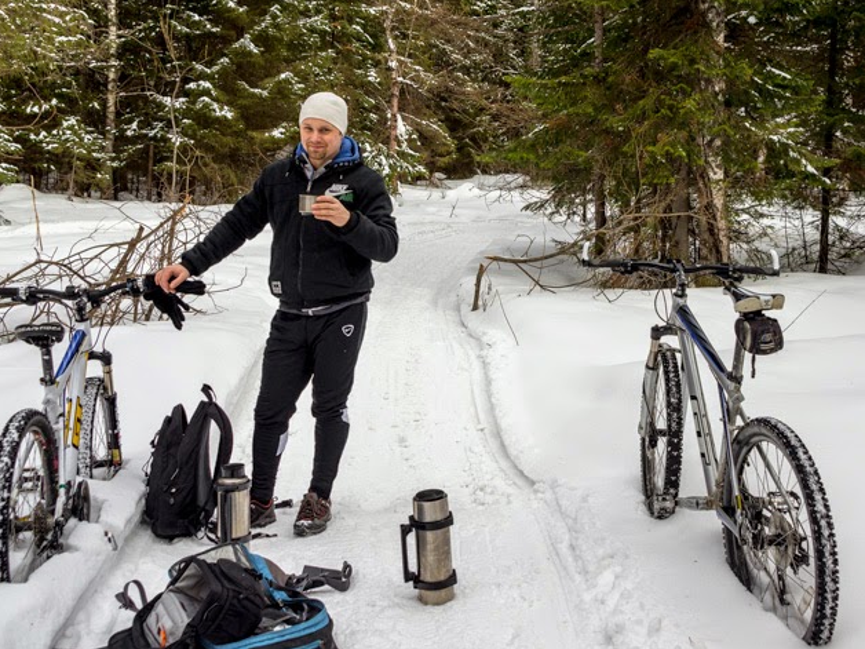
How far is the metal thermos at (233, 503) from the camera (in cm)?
313.9
